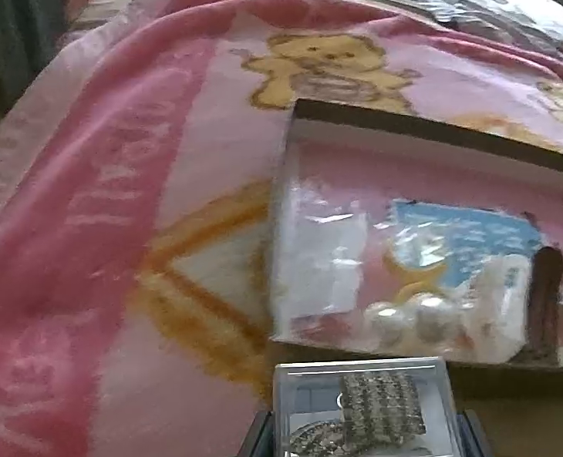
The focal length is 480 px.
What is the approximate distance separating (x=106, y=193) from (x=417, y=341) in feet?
0.744

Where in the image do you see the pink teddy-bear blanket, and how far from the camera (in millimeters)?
(56,283), 256 millimeters

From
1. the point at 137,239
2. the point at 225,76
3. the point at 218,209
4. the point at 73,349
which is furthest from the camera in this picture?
the point at 225,76

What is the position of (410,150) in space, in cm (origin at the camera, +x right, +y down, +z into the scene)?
(10.3, -6.6, 37.8)

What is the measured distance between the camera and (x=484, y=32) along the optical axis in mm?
696

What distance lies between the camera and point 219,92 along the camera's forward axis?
43.0 centimetres

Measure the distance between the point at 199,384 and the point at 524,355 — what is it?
0.172m

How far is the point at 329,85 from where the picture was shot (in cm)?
46.8

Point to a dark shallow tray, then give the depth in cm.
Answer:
(519, 375), 20.0 cm

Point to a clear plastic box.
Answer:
(365,425)

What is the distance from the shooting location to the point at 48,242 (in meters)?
0.277

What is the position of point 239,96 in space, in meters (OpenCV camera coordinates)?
(-0.041, -0.122, 0.427)

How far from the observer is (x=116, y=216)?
300 millimetres

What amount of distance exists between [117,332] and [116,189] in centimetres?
12.0

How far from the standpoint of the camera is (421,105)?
0.466 metres

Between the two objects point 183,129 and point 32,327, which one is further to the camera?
point 183,129

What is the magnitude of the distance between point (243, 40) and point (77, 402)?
451 mm

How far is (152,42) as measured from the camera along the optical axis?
1.576ft

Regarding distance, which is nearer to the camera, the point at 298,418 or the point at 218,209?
the point at 298,418

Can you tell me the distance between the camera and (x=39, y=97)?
35.2cm
